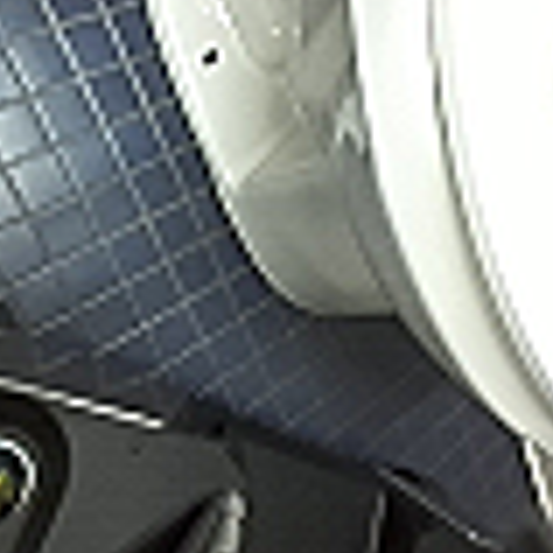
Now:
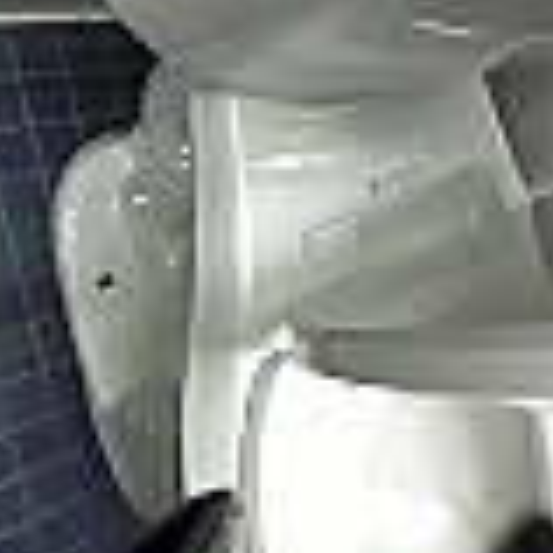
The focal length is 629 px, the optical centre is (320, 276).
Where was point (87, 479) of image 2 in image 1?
[228, 262]
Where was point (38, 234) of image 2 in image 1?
[135, 16]
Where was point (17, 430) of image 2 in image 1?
[157, 215]
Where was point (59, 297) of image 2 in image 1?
[168, 81]
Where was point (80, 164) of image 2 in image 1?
out of view
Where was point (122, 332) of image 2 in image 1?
[236, 110]
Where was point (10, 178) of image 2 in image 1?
out of view
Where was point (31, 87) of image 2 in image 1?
out of view
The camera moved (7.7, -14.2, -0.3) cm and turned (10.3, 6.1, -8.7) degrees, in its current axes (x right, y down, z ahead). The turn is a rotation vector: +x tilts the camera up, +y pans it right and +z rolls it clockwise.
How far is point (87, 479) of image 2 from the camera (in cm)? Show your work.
Same point in image 1: (228, 262)
Lens distortion: small
Corrected for the turn = (228, 262) rotated by (-10.3, -6.1, 8.7) degrees = (152, 357)
Parallax in y = 357 - 479 = -122 px
Pixels from centre = 357 - 276 = 81 px
Depth = (focal length · move down - pixels from centre · move ahead) / parallax = (629 · (-14.2) - 81 · (-0.3)) / (-122) = (-8931.8 - (-24.3)) / (-122) = -8907.5 / (-122) = 73.0 cm
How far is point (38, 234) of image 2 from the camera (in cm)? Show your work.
Same point in image 1: (135, 16)
Lens distortion: small
Corrected for the turn = (135, 16) rotated by (-10.3, -6.1, 8.7) degrees = (106, 105)
Parallax in y = 105 - 234 = -129 px
Pixels from centre = 105 - 276 = -171 px
Depth = (focal length · move down - pixels from centre · move ahead) / parallax = (629 · (-14.2) - (-171) · (-0.3)) / (-129) = (-8931.8 - 51.3) / (-129) = -8983.1 / (-129) = 69.6 cm
